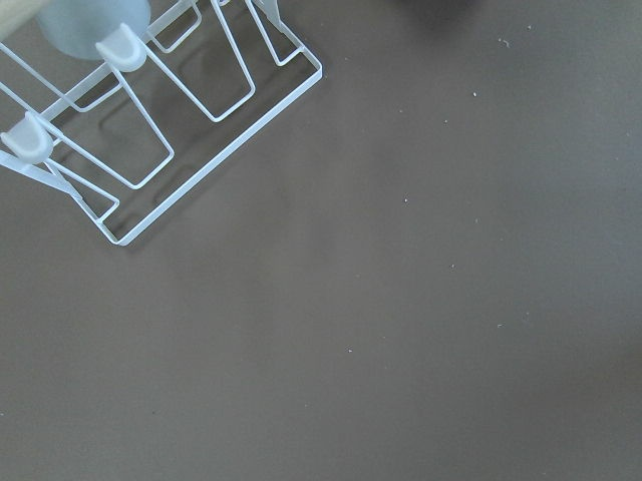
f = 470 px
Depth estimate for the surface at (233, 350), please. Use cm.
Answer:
37.8 centimetres
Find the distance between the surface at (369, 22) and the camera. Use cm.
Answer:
41.1 centimetres
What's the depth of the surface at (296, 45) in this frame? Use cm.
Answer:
40.7 centimetres
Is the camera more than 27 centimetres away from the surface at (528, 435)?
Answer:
yep
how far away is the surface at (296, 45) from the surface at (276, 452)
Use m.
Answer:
0.340 metres
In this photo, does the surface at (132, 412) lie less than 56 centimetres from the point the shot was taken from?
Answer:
yep
